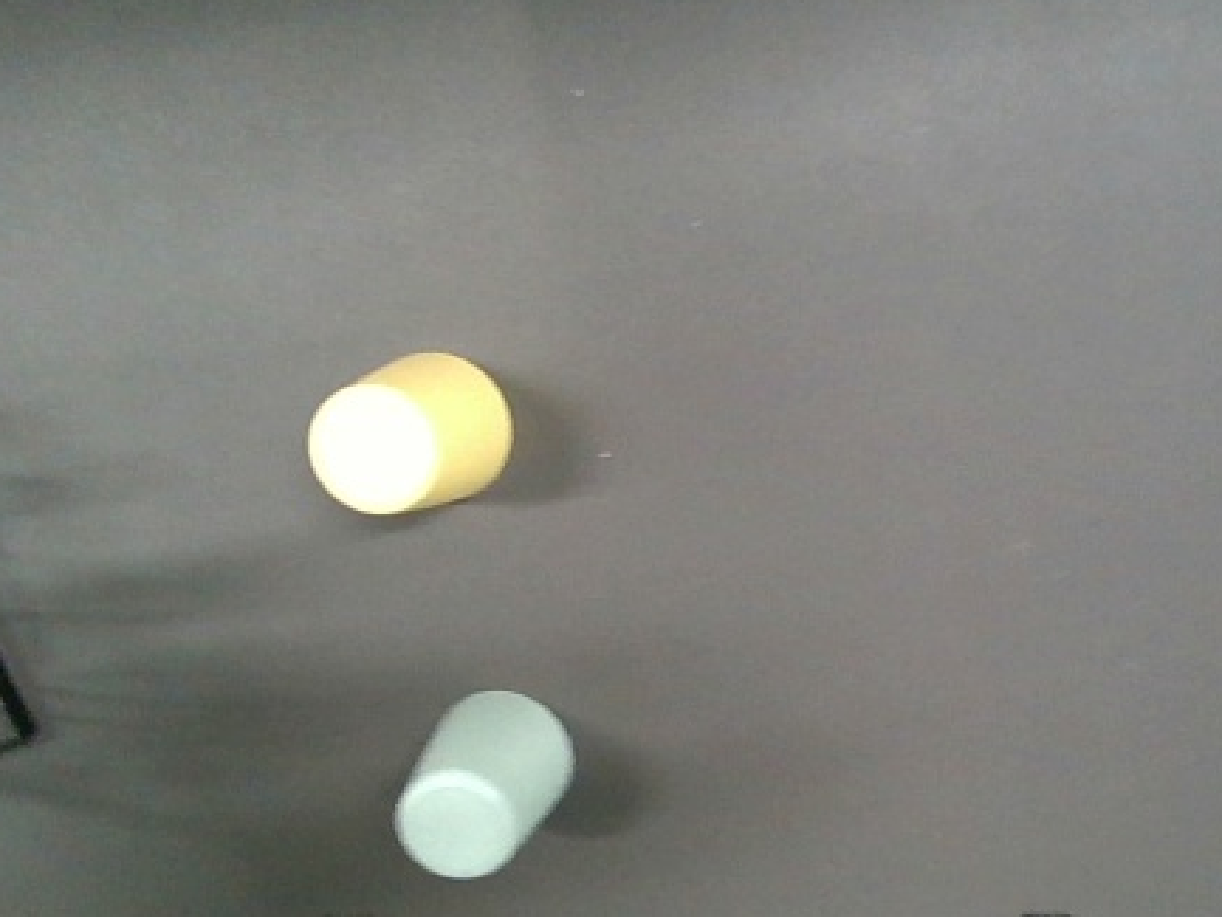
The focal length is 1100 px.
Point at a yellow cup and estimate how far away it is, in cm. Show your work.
Position in the image: (413, 438)
Edge pixels: (387, 368), (432, 505)
Size in pixels = sqrt((432 - 387)^2 + (505 - 368)^2) = 144 px
Actual size ≈ 6.3 cm
Distance = focal length * actual size / size in pixels = 1100 * 6.3 / 144 = 48.1 cm
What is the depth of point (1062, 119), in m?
0.51
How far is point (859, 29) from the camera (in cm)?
50.0
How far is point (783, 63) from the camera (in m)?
0.51
